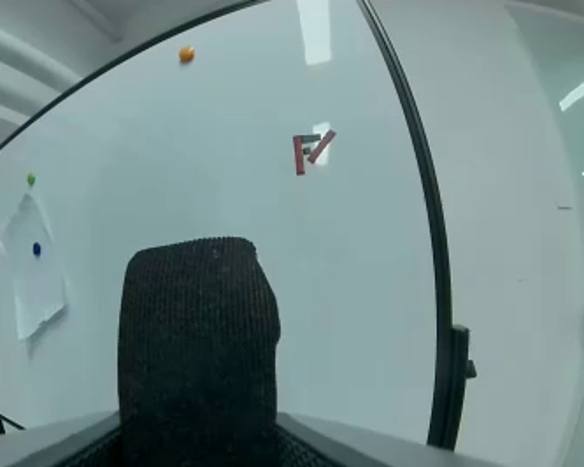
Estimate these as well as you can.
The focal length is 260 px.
> Which one is more distant from the lens: the eraser located at (199,353) or the whiteboard located at (213,178)? Reply in plain English.
I think the whiteboard.
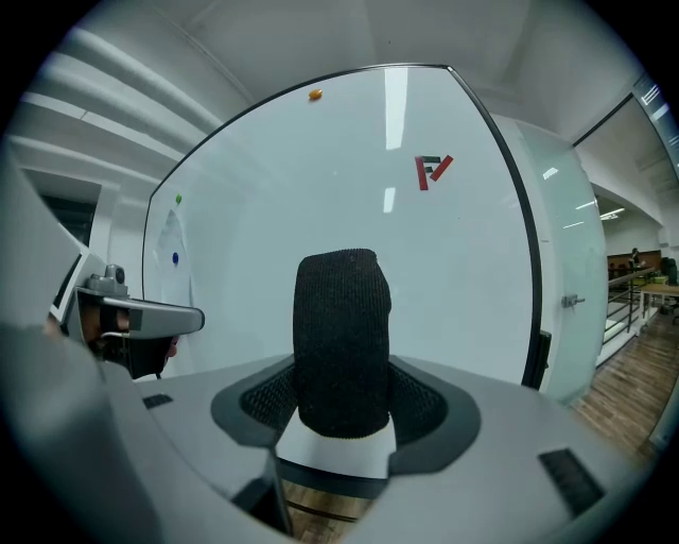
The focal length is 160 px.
> Which one is more distant from the lens: the point at (324,189) or the eraser located at (342,328)? Reply in plain English.
I think the point at (324,189).
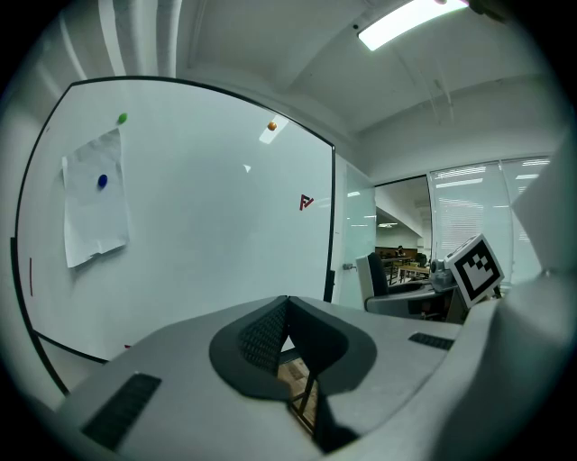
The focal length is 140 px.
> Which one is more distant from the lens: the point at (392,171) or the whiteboard located at (199,235)? Reply in plain English.
I think the point at (392,171).
